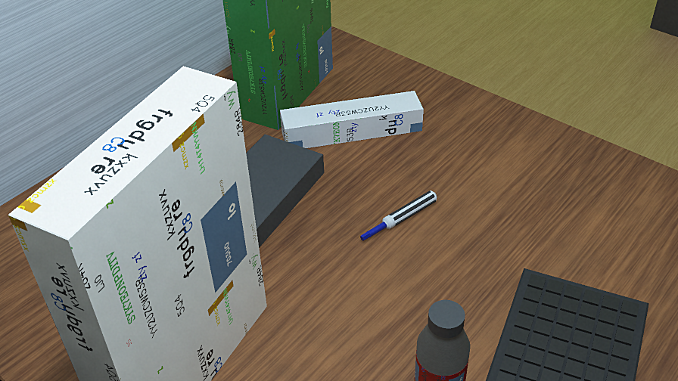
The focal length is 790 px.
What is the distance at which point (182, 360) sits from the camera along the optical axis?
2.313 ft

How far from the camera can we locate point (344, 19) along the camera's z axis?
9.570ft

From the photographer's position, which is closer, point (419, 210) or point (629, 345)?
point (629, 345)

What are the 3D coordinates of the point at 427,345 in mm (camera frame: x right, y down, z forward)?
(74, 131, 666)

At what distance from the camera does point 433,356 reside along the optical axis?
66.4 centimetres

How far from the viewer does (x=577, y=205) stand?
0.940 m

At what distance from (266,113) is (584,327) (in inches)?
19.39

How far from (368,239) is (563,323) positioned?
23.6 cm

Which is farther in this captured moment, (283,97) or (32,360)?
(283,97)

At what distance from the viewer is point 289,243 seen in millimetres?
906

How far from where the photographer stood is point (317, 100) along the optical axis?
3.636ft

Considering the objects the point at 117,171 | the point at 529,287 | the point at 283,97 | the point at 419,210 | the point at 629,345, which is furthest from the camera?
the point at 283,97

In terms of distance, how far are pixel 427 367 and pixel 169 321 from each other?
22.2 centimetres

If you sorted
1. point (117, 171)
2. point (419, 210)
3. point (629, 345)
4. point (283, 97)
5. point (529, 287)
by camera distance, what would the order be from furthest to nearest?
point (283, 97)
point (419, 210)
point (529, 287)
point (629, 345)
point (117, 171)

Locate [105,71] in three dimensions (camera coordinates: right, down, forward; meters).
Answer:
(-0.308, -0.157, 1.042)

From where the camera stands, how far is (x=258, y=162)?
963 mm

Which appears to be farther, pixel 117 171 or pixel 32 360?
pixel 32 360

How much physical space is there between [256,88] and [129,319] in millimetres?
484

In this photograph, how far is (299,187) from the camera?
94.2cm

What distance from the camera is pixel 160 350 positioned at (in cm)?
66.4

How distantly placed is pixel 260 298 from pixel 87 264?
0.975ft

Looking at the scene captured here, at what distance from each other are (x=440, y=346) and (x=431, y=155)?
39.9cm

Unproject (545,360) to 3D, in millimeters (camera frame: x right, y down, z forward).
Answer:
(199, 163, 758)
